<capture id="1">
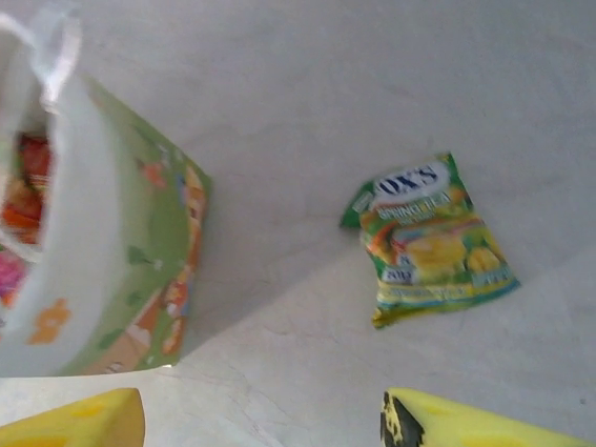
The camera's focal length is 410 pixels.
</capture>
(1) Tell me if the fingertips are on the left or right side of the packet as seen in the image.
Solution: Left.
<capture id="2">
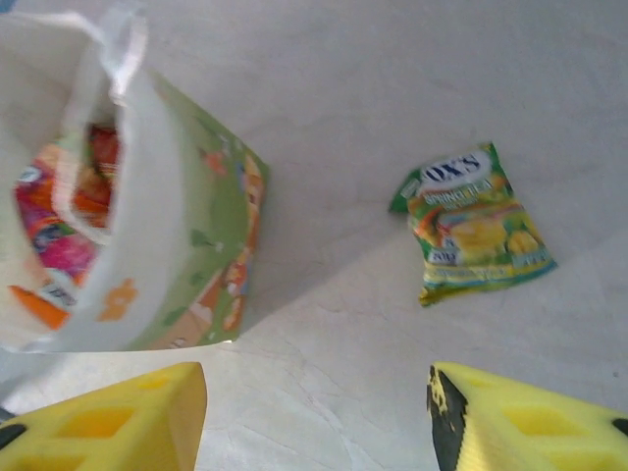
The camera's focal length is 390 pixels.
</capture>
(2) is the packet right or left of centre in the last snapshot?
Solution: Right.
